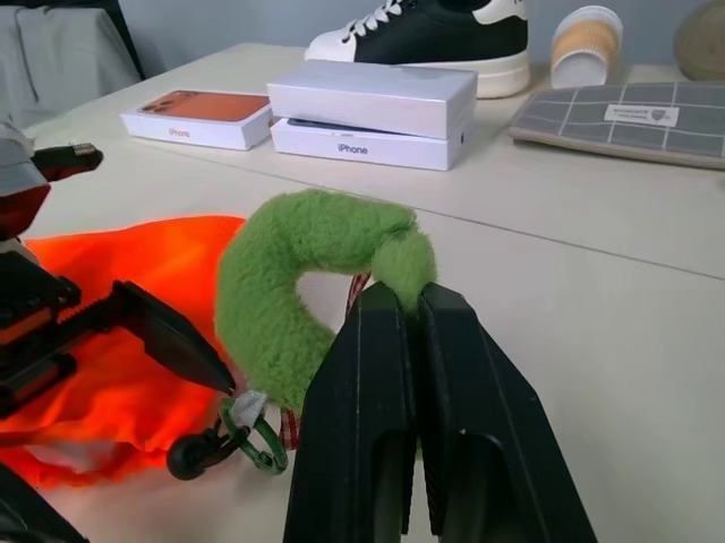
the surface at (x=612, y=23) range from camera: 18.9 inches
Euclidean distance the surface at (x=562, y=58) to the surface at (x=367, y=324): 19.2 inches
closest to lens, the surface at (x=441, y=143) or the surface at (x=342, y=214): the surface at (x=342, y=214)
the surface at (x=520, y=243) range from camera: 11.4 inches
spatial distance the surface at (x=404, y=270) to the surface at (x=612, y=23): 21.2 inches
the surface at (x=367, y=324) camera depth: 3.1 inches
